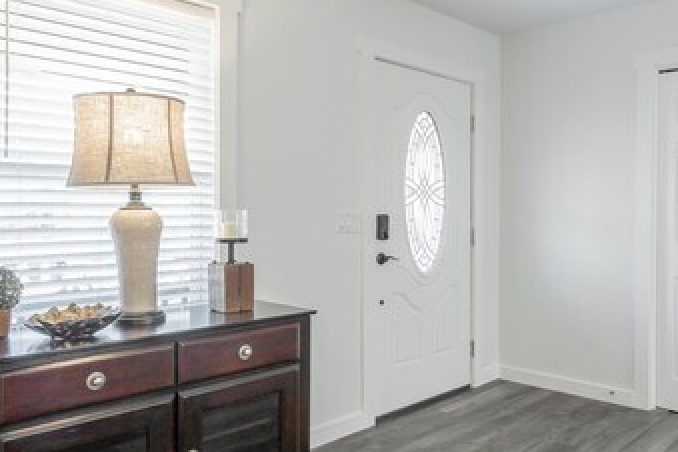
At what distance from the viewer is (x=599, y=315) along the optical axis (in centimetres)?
386

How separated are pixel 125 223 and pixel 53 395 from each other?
625mm

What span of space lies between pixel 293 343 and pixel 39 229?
1.02 metres

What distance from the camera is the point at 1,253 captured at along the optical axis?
8.16 feet

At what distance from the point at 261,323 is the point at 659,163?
259cm

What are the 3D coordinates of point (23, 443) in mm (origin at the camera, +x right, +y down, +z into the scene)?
(-875, 617, 1969)

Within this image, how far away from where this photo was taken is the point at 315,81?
11.0 feet

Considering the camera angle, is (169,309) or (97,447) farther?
(169,309)

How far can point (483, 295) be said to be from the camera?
4323mm

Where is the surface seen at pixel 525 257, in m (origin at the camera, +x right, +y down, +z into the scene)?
(1.32, 0.22, 4.30)

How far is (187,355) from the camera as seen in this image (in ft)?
7.57

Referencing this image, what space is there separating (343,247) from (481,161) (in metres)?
1.37

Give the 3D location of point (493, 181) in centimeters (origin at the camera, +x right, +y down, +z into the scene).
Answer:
(111, -32, 440)

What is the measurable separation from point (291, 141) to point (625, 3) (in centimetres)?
220

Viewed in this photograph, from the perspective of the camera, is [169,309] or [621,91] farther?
[621,91]

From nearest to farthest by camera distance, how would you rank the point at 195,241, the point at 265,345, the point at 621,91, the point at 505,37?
1. the point at 265,345
2. the point at 195,241
3. the point at 621,91
4. the point at 505,37

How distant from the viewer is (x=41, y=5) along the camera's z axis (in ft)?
8.46

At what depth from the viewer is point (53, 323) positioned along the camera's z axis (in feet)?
7.03

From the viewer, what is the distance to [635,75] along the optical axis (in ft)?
12.0

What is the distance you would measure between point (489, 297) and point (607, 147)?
1325 mm

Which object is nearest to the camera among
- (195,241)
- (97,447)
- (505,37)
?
(97,447)

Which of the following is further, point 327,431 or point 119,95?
point 327,431

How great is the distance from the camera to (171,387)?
2.27 meters
